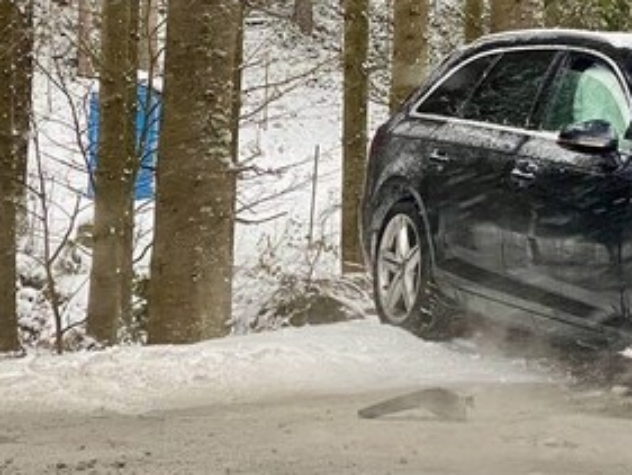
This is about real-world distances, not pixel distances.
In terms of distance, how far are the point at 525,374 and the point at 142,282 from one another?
424 inches

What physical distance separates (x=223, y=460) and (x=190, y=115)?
172 inches

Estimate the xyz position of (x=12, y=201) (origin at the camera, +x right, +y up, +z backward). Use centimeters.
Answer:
(-315, 37, -1779)

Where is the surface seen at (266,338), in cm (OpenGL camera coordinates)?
(-30, -61, -1030)

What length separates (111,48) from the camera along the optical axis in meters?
17.1

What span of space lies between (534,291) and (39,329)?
13.5 metres

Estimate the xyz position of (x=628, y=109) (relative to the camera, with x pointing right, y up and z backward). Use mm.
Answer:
(1615, 662, -8858)

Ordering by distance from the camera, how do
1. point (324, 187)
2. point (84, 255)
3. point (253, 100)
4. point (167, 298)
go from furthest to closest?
point (253, 100) → point (324, 187) → point (84, 255) → point (167, 298)

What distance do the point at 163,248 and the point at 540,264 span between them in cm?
337

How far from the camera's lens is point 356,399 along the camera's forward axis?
29.7 feet

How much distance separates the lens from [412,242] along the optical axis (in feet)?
34.6

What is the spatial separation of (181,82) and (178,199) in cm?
79

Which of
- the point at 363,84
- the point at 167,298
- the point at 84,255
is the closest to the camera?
the point at 167,298

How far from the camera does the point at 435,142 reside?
10327mm

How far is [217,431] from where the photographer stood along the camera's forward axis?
822cm

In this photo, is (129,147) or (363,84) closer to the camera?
(129,147)

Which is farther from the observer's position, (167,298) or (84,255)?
(84,255)

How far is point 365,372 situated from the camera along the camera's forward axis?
971 centimetres

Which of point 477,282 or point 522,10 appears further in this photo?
point 522,10

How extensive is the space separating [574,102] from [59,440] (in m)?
3.41

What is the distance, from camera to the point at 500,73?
10115 mm

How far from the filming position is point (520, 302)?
30.7 feet

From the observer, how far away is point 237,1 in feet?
38.7
